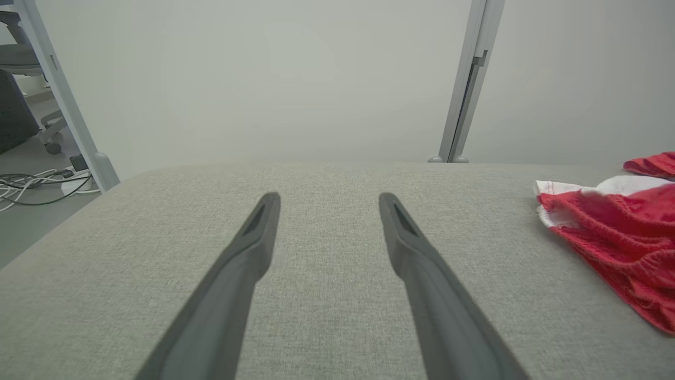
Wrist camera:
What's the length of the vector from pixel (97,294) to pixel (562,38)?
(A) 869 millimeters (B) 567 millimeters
(A) 869 millimeters
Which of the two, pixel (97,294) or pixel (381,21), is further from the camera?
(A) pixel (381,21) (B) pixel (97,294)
(A) pixel (381,21)
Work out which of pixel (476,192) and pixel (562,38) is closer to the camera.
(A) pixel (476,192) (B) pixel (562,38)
(A) pixel (476,192)
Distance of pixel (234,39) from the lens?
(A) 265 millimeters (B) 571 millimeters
(B) 571 millimeters
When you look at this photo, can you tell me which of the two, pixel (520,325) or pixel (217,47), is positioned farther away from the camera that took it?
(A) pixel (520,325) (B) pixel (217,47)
(B) pixel (217,47)
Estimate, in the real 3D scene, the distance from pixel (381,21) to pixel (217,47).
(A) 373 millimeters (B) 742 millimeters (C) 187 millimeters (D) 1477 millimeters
(A) 373 millimeters
